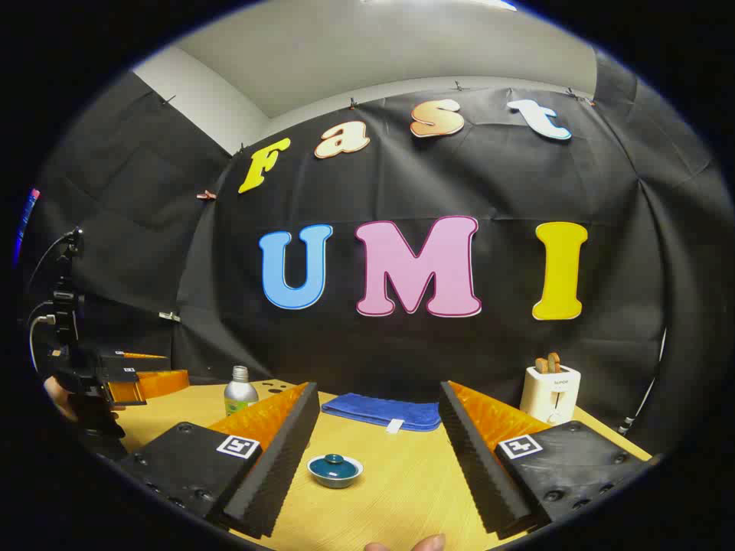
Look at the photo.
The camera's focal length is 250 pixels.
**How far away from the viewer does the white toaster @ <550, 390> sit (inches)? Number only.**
14.2

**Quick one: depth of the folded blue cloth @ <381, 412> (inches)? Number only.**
23.8

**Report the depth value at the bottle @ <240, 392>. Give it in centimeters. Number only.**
33.6

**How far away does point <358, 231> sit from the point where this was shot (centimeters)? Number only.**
81.2

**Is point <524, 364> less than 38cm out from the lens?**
No

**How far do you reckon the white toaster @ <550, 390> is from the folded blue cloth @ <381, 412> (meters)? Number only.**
0.459

